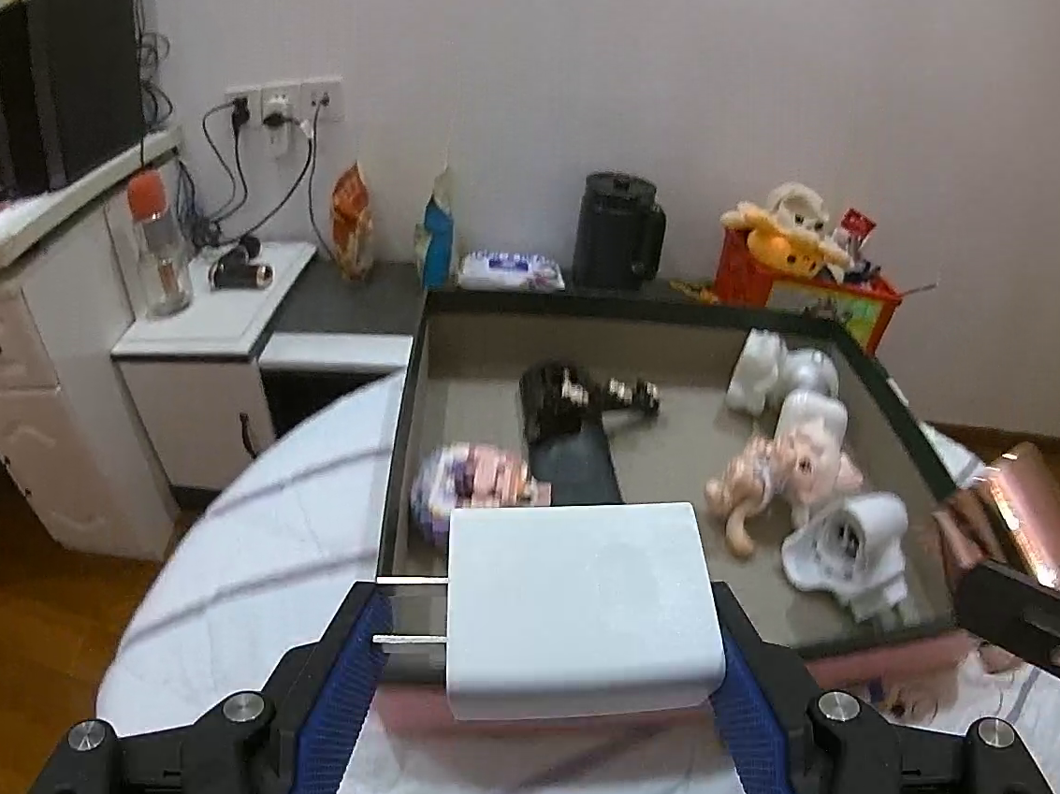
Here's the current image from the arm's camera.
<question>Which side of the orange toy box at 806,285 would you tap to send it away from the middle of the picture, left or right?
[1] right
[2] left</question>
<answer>2</answer>
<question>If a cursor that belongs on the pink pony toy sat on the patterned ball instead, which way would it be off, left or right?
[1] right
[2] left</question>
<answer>2</answer>
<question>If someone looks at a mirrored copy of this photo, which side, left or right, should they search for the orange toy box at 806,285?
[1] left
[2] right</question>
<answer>1</answer>
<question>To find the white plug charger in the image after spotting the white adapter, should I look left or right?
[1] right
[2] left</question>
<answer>2</answer>
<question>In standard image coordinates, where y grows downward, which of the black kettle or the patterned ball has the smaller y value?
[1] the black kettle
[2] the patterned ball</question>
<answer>1</answer>
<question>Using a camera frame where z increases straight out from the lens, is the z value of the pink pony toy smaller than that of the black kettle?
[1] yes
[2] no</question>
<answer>1</answer>
